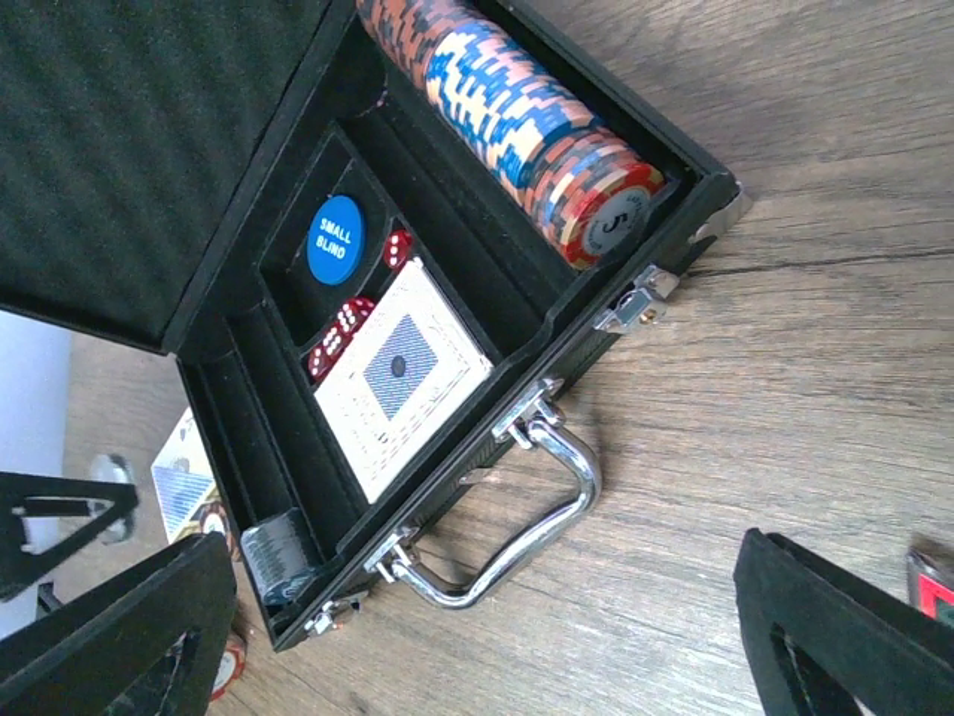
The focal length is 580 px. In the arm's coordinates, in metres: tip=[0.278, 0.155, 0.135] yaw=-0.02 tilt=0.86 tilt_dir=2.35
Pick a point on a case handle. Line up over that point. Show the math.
Case handle: at (534, 418)
Where the gripper would land: (727, 499)
Offset right in the image ≈ -0.058 m
Offset up in the image ≈ 0.027 m
Image right, in the arm's axes = (cos(yaw), sin(yaw)) = (cos(-0.02), sin(-0.02)) = (1.000, -0.020)
Image up, in the arm's axes = (-sin(yaw), cos(yaw)) = (0.020, 1.000)
Move = offset right × image right + offset up × image up = -0.058 × (1.000, -0.020) + 0.027 × (0.020, 1.000) = (-0.057, 0.028) m
Target = tip + move = (0.278, 0.155) + (-0.057, 0.028) = (0.221, 0.183) m
Distance to move = √((-0.057)² + 0.028²) = 0.064 m
Lined up to begin with (within 0.02 m)? 0.064 ≥ 0.02, so no
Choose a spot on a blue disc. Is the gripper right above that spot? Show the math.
Blue disc: at (336, 234)
Where the gripper would land: (727, 499)
Offset right in the image ≈ -0.193 m
Offset up in the image ≈ 0.126 m
Image right, in the arm's axes = (cos(yaw), sin(yaw)) = (cos(-0.02), sin(-0.02)) = (1.000, -0.020)
Image up, in the arm's axes = (-sin(yaw), cos(yaw)) = (0.020, 1.000)
Move = offset right × image right + offset up × image up = -0.193 × (1.000, -0.020) + 0.126 × (0.020, 1.000) = (-0.190, 0.130) m
Target = tip + move = (0.278, 0.155) + (-0.190, 0.130) = (0.088, 0.285) m
Distance to move = √((-0.190)² + 0.130²) = 0.230 m
Lined up (within 0.02 m)? 0.230 ≥ 0.02, so no
